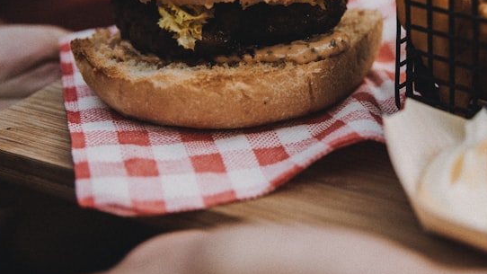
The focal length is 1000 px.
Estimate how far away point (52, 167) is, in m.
0.35
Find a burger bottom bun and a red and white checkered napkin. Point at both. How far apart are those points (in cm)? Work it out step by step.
Burger bottom bun: at (225, 82), depth ≈ 35.8 cm
Red and white checkered napkin: at (214, 157), depth ≈ 35.1 cm
Difference in the image plane ≈ 2.6 cm
Depth difference = 35.8 − 35.1 = 0.7 cm
Straight-line distance = √(difference in the image plane² + depth difference²) = √(2.6² + 0.7²) = 2.7 cm
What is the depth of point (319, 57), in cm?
37.2
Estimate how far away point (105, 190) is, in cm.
32.6
